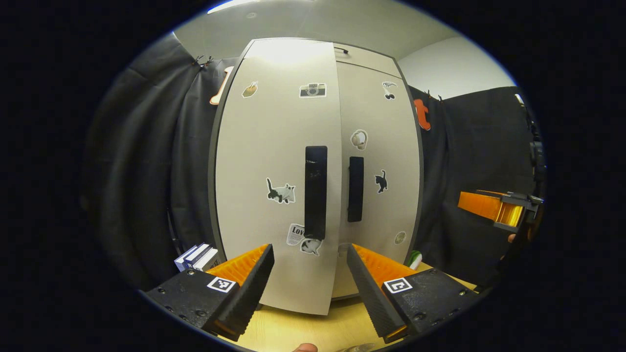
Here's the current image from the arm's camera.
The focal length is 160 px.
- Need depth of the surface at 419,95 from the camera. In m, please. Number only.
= 0.651
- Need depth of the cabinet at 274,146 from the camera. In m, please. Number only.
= 0.239
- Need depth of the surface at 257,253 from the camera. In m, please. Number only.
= 0.126
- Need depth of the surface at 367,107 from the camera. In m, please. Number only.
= 0.301
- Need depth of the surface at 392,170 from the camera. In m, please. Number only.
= 0.306
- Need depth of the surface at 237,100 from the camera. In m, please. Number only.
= 0.257
